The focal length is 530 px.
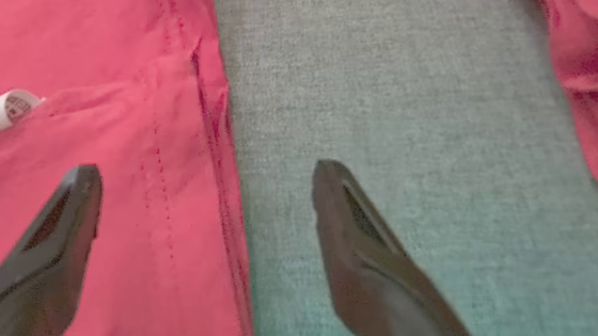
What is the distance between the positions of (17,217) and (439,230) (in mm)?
105

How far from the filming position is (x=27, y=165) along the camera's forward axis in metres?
0.135

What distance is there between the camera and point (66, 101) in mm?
144

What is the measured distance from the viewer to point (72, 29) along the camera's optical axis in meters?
0.163

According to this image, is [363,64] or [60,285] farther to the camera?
[363,64]

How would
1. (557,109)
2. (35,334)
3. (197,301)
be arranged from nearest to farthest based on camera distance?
(35,334), (197,301), (557,109)

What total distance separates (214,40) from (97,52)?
3.9 centimetres

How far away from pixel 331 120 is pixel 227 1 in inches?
2.29

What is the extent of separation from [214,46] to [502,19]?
83 millimetres

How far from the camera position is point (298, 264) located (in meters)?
0.126

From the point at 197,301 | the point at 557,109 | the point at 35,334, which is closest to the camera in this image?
the point at 35,334

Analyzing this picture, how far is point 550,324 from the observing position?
120 mm

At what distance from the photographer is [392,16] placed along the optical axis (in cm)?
16.3

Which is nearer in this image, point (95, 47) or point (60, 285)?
point (60, 285)

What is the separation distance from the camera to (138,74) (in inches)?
5.93

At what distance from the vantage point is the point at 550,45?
14.3cm

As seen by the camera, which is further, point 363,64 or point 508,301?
point 363,64

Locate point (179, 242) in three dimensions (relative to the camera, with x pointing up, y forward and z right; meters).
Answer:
(-0.018, 0.124, -0.028)

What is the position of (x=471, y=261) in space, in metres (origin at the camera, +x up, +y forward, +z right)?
(-0.021, 0.126, 0.037)

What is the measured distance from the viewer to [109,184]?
0.130 metres

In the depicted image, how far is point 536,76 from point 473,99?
1.8 cm

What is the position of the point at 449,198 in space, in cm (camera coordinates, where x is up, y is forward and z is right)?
(-0.7, 13.3, 3.5)
